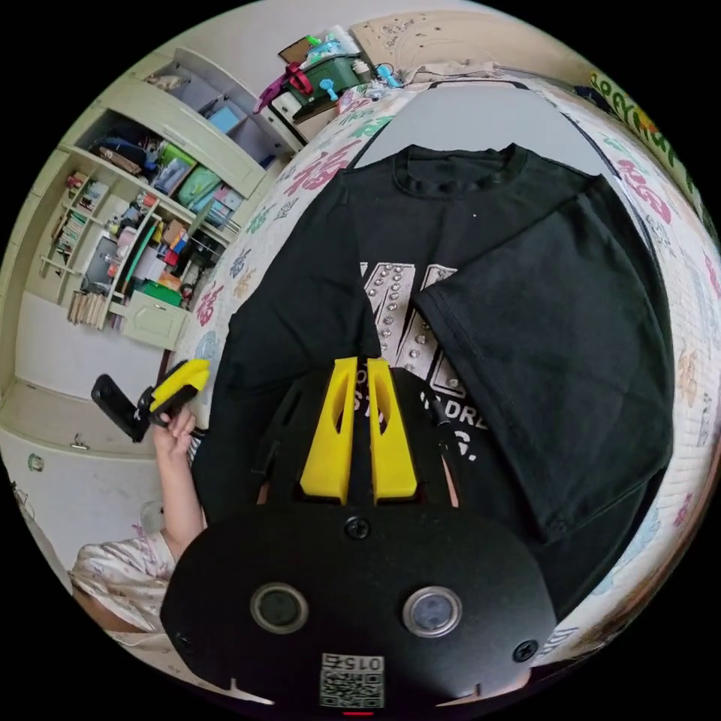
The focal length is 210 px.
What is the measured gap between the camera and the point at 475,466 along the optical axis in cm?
17.2

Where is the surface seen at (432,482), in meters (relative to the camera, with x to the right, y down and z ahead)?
(0.024, 0.037, 0.060)

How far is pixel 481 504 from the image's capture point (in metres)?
0.160

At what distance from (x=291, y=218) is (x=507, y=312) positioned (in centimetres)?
55.8

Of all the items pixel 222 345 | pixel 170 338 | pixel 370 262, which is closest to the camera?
pixel 370 262

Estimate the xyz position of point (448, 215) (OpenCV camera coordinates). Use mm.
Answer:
(125, -210, 235)

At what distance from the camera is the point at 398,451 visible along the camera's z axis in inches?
2.79

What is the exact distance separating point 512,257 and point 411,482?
0.248 metres

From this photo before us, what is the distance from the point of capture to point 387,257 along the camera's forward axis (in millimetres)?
269

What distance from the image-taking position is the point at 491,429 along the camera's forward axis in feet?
0.547

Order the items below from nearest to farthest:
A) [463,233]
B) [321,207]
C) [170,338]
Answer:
[463,233] → [321,207] → [170,338]

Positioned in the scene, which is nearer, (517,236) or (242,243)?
(517,236)

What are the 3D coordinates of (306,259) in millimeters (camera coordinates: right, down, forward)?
(-93, -193, 348)

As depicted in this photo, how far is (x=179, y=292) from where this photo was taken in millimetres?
2232

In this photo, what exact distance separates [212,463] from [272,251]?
20.38 inches

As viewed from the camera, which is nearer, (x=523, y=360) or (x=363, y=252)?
(x=523, y=360)

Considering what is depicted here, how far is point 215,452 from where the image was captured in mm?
371

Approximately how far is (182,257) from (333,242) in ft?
10.357

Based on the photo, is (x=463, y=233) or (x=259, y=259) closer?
(x=463, y=233)

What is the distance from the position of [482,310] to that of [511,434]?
12.1 cm

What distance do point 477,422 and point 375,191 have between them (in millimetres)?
414

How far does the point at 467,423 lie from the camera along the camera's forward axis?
0.185 metres

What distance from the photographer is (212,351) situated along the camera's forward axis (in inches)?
19.52
